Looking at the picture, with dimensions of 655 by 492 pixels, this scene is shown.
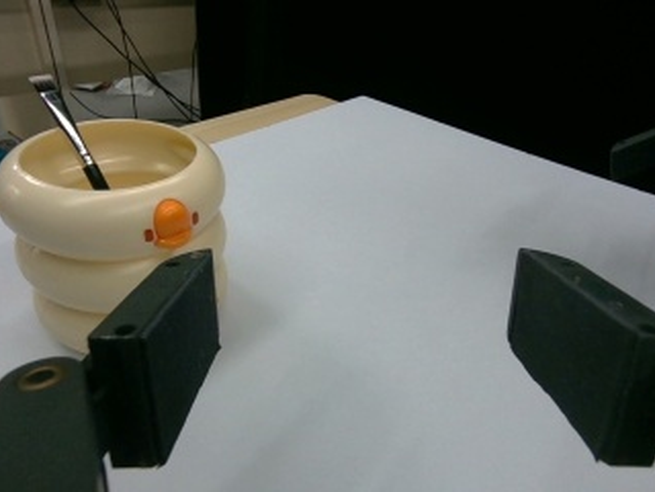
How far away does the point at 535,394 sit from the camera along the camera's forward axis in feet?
0.815

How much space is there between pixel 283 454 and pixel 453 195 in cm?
30.5

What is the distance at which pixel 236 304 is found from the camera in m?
0.278

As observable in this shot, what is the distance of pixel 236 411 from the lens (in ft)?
0.717

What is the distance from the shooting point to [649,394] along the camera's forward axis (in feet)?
0.224

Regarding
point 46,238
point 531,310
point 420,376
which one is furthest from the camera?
point 420,376

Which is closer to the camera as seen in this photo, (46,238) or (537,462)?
(46,238)

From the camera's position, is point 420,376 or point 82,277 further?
point 420,376

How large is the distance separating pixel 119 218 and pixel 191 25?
1758 mm

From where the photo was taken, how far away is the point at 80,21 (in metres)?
1.411

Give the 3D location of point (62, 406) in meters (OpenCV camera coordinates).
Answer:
(-0.034, 0.021, 0.057)

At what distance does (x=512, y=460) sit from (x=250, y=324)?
6.15 inches

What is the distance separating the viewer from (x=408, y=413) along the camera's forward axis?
0.229m

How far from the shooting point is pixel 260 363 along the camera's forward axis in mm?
243

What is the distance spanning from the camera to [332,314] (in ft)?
0.924

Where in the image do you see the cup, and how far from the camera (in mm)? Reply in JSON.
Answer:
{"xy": [109, 230], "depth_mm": 183}

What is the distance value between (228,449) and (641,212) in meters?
0.454

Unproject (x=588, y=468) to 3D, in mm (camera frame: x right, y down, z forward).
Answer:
(128, 109, 215)

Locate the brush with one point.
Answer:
(68, 119)
